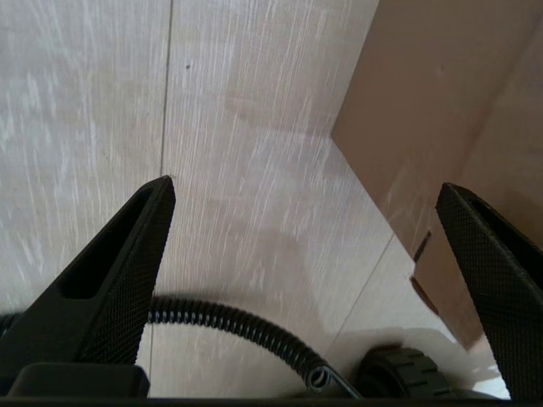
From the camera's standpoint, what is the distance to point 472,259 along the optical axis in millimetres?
100

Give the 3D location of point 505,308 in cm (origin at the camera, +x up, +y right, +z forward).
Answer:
(-2.5, 5.5, 8.5)

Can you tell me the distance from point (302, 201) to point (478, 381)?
1.671ft

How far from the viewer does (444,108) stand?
0.159m

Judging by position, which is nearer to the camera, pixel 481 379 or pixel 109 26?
pixel 109 26

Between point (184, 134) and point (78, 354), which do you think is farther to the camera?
point (184, 134)

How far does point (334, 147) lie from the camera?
0.803 ft

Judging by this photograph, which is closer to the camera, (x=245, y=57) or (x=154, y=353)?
(x=245, y=57)

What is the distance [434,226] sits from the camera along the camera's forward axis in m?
0.158

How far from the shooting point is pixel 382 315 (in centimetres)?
39.1

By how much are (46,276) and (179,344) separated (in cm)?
13.8

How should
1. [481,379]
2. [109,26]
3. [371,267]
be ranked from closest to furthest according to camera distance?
[109,26], [371,267], [481,379]

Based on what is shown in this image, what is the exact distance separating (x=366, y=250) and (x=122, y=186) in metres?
0.204

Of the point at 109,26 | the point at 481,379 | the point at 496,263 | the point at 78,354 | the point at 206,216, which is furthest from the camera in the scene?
the point at 481,379

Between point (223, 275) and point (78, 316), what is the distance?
0.230 metres

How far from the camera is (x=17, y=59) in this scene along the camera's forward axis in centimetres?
17.1

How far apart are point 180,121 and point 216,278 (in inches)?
5.48

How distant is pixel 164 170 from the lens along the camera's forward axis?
22.5 cm

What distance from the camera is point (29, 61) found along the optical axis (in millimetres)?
173

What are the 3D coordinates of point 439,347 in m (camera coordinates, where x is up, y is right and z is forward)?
(-0.187, 0.217, 0.468)

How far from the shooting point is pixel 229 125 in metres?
0.217

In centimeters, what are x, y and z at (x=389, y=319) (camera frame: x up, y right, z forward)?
(-12.8, 12.9, 40.0)

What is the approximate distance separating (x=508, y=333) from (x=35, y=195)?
9.35 inches
